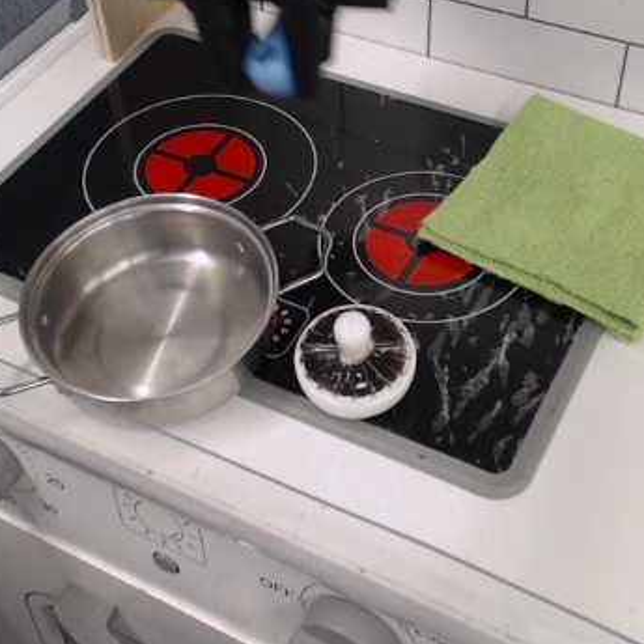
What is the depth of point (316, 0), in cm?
42.6
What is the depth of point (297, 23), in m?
0.434
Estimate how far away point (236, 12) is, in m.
0.461
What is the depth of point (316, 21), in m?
0.432
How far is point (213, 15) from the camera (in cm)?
44.1
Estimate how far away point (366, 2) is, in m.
0.431
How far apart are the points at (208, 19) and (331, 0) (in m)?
0.049
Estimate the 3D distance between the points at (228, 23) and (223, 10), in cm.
0.9
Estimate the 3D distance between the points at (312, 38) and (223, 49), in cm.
3.9
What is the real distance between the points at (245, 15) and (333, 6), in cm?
4.9
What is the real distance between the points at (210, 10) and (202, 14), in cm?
0.4
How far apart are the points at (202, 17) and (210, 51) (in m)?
0.016
